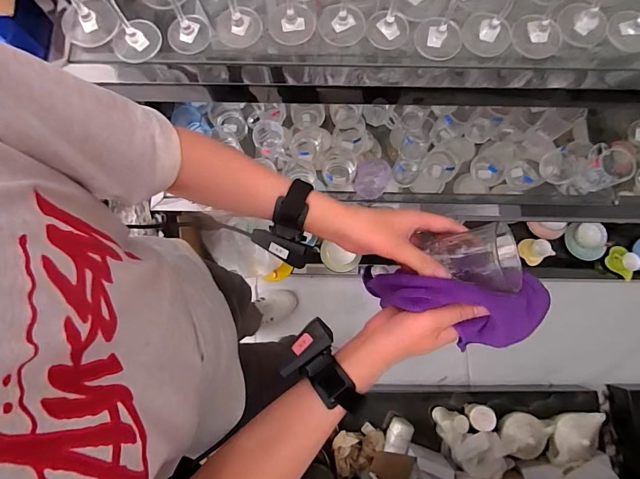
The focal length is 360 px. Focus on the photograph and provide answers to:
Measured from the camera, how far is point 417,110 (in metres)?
0.859

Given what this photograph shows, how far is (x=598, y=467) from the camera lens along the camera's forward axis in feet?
3.522

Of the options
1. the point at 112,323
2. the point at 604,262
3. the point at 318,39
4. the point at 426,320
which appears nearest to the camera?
the point at 112,323

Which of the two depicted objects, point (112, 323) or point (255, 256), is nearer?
point (112, 323)

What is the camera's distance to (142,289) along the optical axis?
0.328 metres

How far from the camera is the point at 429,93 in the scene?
0.524 metres

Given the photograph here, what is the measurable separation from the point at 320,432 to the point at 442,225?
24.5cm

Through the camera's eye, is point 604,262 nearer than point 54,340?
No

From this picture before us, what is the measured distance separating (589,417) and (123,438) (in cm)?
135.1

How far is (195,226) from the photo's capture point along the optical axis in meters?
1.248

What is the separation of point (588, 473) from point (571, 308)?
1.809 ft

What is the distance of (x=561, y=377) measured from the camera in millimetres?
1339

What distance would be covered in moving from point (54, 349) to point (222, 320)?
13.20 inches

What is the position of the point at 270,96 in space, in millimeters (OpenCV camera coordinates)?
(-75, -218, 542)

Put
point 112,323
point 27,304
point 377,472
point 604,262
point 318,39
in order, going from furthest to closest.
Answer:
1. point 604,262
2. point 377,472
3. point 318,39
4. point 112,323
5. point 27,304

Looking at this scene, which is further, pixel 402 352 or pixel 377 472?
pixel 377 472

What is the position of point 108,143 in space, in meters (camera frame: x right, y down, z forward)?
(-0.177, -0.080, 0.298)

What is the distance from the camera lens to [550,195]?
83.6 cm

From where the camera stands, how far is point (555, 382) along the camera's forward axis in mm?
1337

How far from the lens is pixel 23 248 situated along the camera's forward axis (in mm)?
212

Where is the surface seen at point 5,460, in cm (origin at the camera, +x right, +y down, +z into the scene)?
(-15.6, 11.0, 17.8)

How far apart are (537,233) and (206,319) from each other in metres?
1.277

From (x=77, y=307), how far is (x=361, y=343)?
0.256 meters
